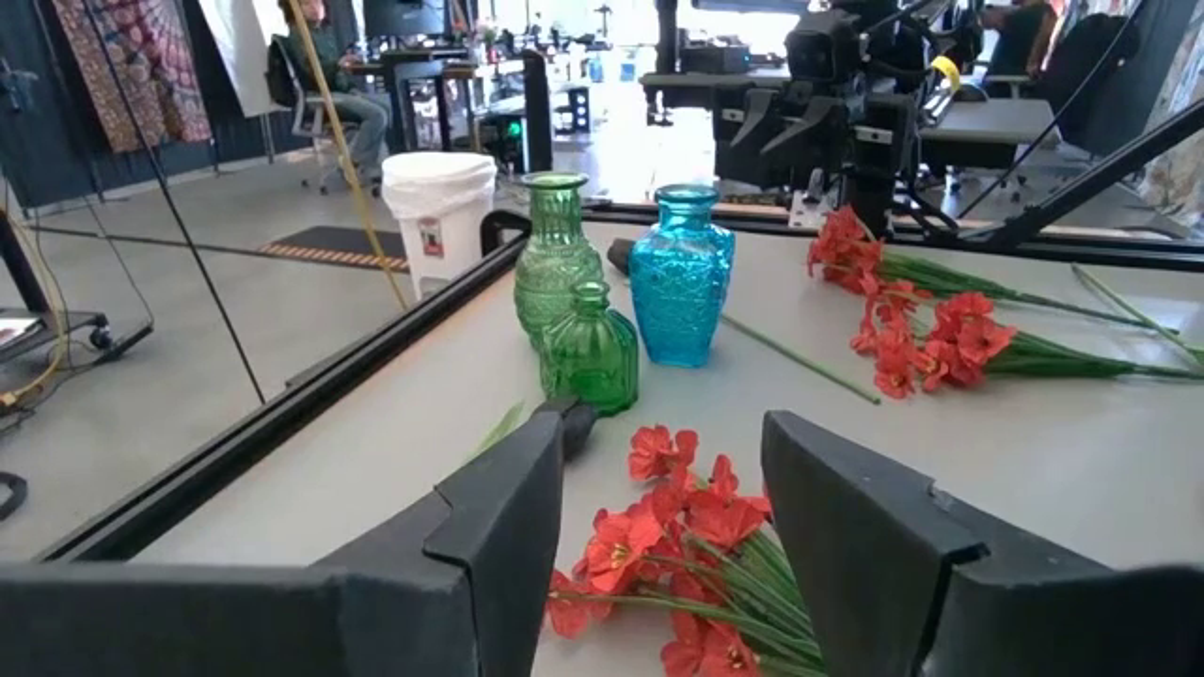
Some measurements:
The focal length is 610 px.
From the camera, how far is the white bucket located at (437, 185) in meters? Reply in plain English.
Depth: 2.055 m.
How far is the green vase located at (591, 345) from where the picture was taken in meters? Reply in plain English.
Around 0.394 m.
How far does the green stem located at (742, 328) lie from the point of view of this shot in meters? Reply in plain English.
0.516 m.
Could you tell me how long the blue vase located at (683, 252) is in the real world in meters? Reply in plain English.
close to 0.133 m
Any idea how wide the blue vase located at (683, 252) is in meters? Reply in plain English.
0.071 m, roughly.
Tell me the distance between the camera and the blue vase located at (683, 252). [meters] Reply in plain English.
0.421 m from the camera.
